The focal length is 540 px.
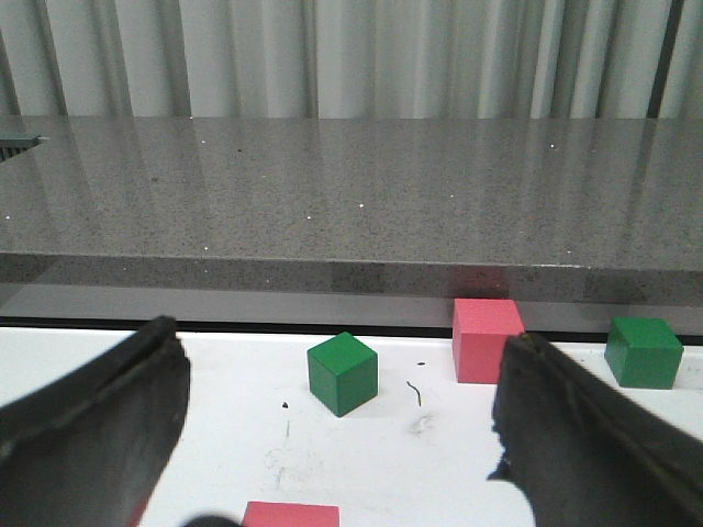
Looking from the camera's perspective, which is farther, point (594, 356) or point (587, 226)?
point (587, 226)

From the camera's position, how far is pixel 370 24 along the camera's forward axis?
43.32 inches

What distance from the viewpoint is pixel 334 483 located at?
1.408ft

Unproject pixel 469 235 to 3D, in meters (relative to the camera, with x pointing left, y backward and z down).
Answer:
(-0.133, -0.612, -0.004)

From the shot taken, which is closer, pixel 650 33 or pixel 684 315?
pixel 684 315

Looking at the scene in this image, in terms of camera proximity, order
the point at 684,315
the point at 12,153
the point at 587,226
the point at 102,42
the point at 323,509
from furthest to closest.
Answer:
1. the point at 102,42
2. the point at 12,153
3. the point at 587,226
4. the point at 684,315
5. the point at 323,509

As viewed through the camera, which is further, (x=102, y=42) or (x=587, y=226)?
(x=102, y=42)

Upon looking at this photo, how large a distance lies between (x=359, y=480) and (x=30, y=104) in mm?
1164

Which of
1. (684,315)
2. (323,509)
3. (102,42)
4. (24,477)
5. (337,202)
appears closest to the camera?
(24,477)

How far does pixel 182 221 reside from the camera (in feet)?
2.177

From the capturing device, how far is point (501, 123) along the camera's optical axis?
1082mm

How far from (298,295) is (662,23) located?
90.9 centimetres

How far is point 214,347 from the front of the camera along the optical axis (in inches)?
23.20

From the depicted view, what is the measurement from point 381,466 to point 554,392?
389 millimetres

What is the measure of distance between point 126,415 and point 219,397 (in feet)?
1.514

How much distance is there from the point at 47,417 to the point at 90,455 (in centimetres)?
1.0

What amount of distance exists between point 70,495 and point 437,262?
0.499 meters

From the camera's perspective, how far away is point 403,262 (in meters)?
0.558

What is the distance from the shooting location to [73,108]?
1.193 m

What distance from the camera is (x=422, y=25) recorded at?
1.049 meters

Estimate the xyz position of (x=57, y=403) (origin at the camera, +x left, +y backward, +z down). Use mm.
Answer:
(40, -73, 22)

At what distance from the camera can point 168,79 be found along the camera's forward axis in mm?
1172

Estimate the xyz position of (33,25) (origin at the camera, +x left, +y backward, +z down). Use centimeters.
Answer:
(67.4, -114.7, -45.1)
